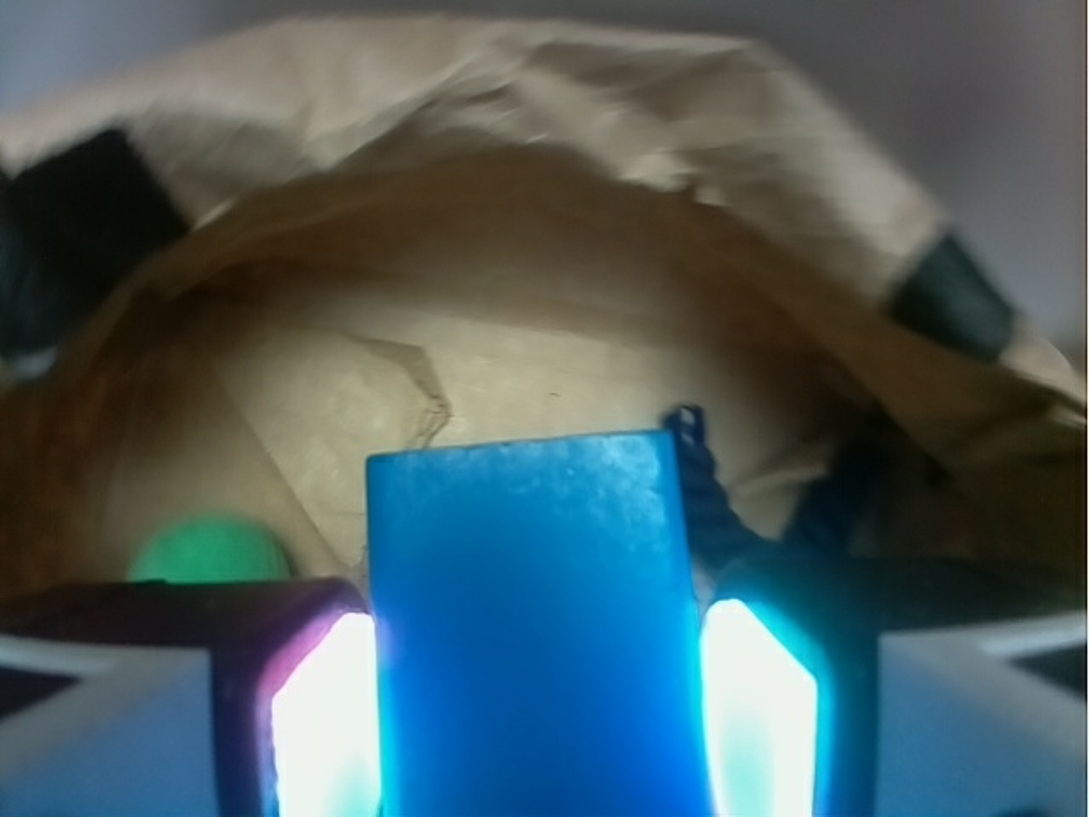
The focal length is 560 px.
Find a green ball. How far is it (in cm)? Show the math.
Location: (206, 548)
Edge pixels: (143, 549), (281, 549)
Span in the image = 281 - 143 = 138 px
Real span ≈ 4.1 cm
Distance = focal length × real span / span in the image = 560 × 4.1 / 138 = 16.6 cm
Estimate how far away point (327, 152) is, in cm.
7.7
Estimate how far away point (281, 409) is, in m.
0.17
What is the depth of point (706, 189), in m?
0.09
